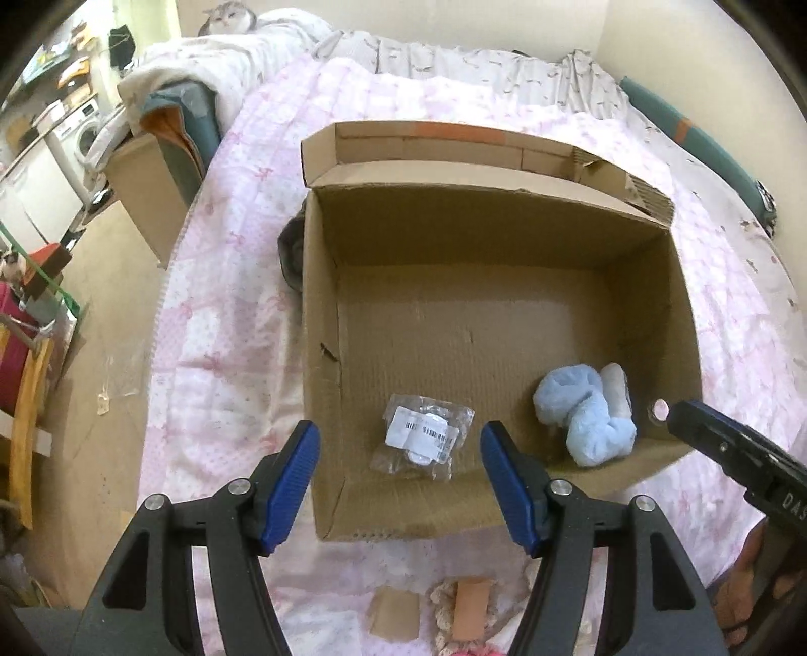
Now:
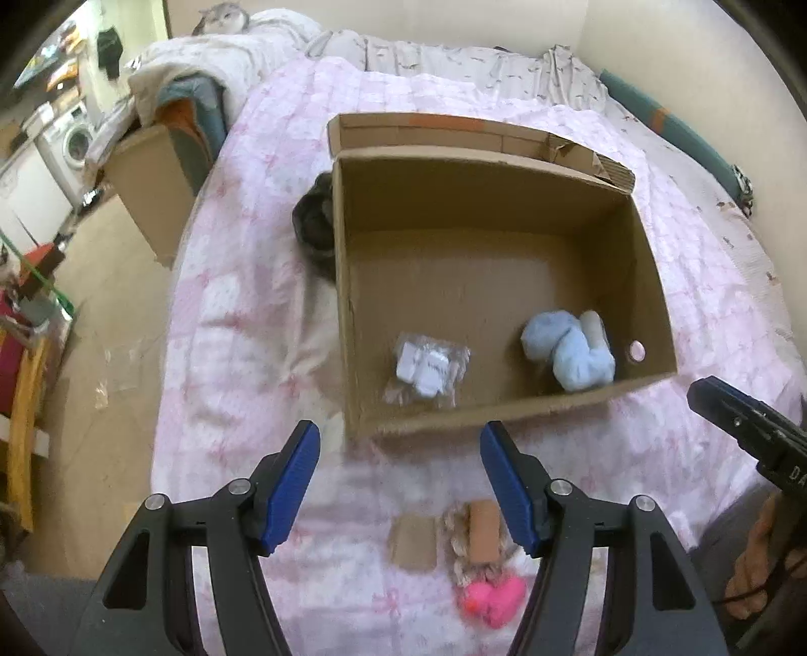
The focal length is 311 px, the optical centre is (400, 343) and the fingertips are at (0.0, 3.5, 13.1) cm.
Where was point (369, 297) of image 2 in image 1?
[360, 347]
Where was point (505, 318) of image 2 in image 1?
[516, 372]
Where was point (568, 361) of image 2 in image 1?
[585, 434]
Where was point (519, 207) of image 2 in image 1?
[540, 240]
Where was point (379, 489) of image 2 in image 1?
[361, 562]
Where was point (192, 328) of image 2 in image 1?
[174, 365]
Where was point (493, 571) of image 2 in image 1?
[477, 644]
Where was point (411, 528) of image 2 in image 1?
[394, 601]
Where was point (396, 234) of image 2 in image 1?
[393, 270]
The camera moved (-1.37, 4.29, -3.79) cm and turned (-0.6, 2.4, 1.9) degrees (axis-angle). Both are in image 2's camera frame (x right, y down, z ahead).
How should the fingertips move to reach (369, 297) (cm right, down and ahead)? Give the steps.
In image 1: (360, 347)
Lens distortion: small
With the camera's turn undone = (360, 347) rotated by (0.6, -2.4, -1.9) degrees = (347, 345)
Shift in y = 345 − 297 = 48 px
Pixels from centre = 345 − 343 = 2 px
Depth = (focal length × move down − pixels from centre × move ahead) ÷ shift = (311 × 4.29 − 2 × (-3.79)) ÷ 48 = (1334.19 − (-7.58)) ÷ 48 = 1341.77 ÷ 48 = 28.0 cm
Right of the camera = (x − centre x) × depth ÷ focal length = (369 − 400) × 28.0 ÷ 311 = -2.8 cm
Down from the camera = (y − centre y) × depth ÷ focal length = (297 − 343) × 28.0 ÷ 311 = -4.1 cm
Offset = (right, down, depth) − fingertips = (-2.8, -4.1, 28.0) − (0.0, 3.5, 13.1) = (-2.8, -7.6, 14.9) cm
Is that point where the fingertips would close? no
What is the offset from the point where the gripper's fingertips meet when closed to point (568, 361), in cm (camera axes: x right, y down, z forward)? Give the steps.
In image 1: (585, 434)
Lens distortion: too large to triangulate
Estimated depth ≈ 23.0 cm
Right of the camera ≈ 13.9 cm
Down from the camera ≈ 1.5 cm
Offset = (right, down, depth) − fingertips = (13.9, 1.5, 23.0) − (0.0, 3.5, 13.1) = (13.9, -2.0, 9.9) cm
Is that point where the fingertips would close? no
